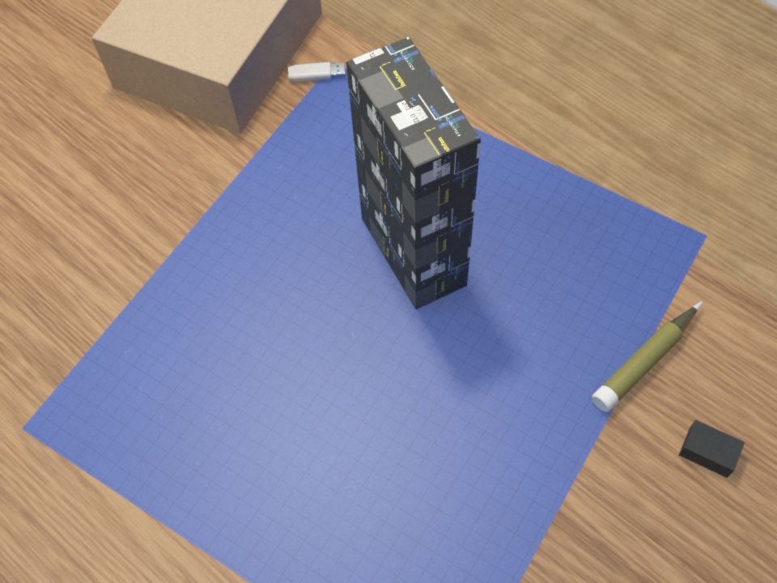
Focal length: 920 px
Say how far the box at (413, 169) is from the USB stick at (316, 72).

That's roughly 289 millimeters.

What distance separates the marker at (643, 360) from the block at (711, 448)?

The distance is about 74 millimeters.

From this photo, how wide is the block at (711, 448)?

Probably around 35 millimeters.

Camera distance of the USB stick at (316, 72)?

Its depth is about 781 millimeters.

which is deeper the box at (413, 169) or the marker at (643, 360)

The marker, it's more distant.

Need depth of the block at (711, 448) from the camera.

Approximately 606 millimeters.

